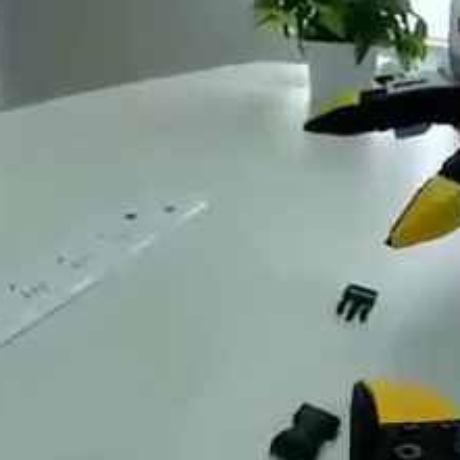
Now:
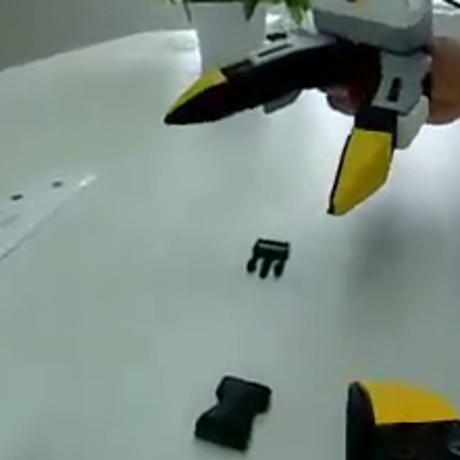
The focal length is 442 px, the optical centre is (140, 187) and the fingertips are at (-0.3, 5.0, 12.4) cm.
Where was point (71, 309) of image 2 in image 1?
[172, 327]
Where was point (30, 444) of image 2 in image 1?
[107, 453]
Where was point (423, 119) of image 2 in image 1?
out of view
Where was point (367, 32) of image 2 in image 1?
out of view
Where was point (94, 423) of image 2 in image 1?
[179, 433]
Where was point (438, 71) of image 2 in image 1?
out of view
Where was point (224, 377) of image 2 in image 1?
[302, 405]
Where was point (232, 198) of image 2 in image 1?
[330, 242]
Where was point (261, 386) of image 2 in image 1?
[332, 416]
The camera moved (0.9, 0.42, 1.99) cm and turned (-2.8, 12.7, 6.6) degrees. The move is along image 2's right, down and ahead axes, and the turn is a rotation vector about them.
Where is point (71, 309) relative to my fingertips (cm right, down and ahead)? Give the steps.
In image 1: (172, 327)
Lens distortion: too large to triangulate
Depth ≈ 21.2 cm
Right of the camera ≈ -3.4 cm
Down from the camera ≈ 6.0 cm
From the fingertips = (right, down, depth) - fingertips = (-3.4, 6.0, 21.2) - (-0.3, 5.0, 12.4) = (-3.1, 1.0, 8.8) cm
Is that point where the fingertips would close? no
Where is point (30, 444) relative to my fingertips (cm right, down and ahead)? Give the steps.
In image 1: (107, 453)
Lens distortion: too large to triangulate
Depth ≈ 13.9 cm
Right of the camera ≈ -4.1 cm
Down from the camera ≈ 9.4 cm
From the fingertips = (right, down, depth) - fingertips = (-4.1, 9.4, 13.9) - (-0.3, 5.0, 12.4) = (-3.8, 4.4, 1.5) cm
Is that point where the fingertips would close? no
